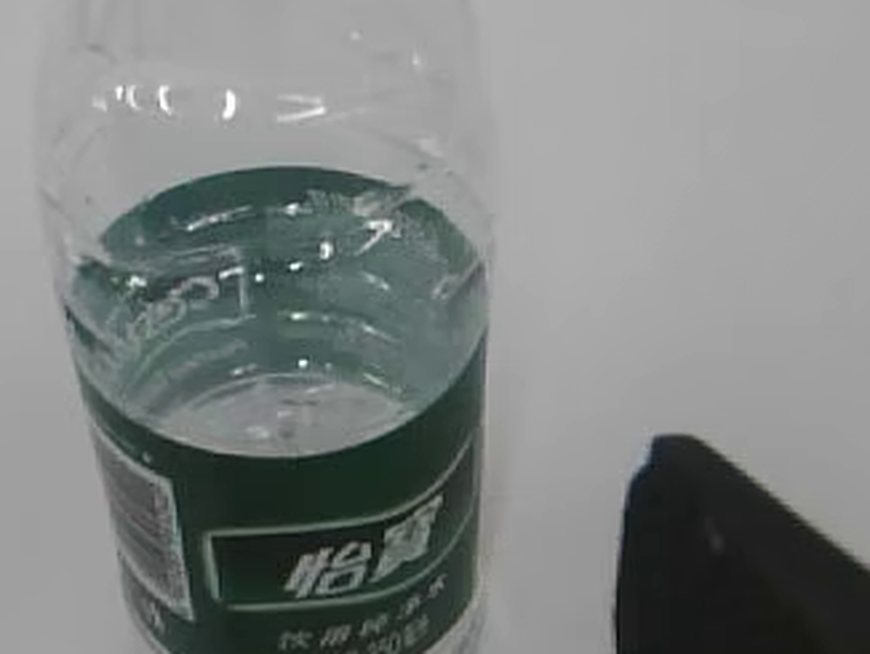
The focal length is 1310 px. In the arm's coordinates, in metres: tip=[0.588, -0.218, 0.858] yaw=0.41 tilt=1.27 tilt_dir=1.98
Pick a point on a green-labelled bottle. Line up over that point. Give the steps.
Green-labelled bottle: pixel (284, 527)
Going straight down, the gripper lands: below the image
Error right in the image ≈ 0.003 m
Error up in the image ≈ 0.027 m
Image right, in the arm's axes = (cos(yaw), sin(yaw)) = (cos(0.41), sin(0.41)) = (0.917, 0.399)
Image up, in the arm's axes = (-sin(yaw), cos(yaw)) = (-0.399, 0.917)
Move = error right × image right + error up × image up = 0.003 × (0.917, 0.399) + 0.027 × (-0.399, 0.917) = (-0.008, 0.026) m
Goal = tip + move = (0.588, -0.218) + (-0.008, 0.026) = (0.580, -0.192) m
Distance to move = √((-0.008)² + 0.026²) = 0.027 m
Lined up before the move (within 0.02 m)? 0.027 ≥ 0.02, so no
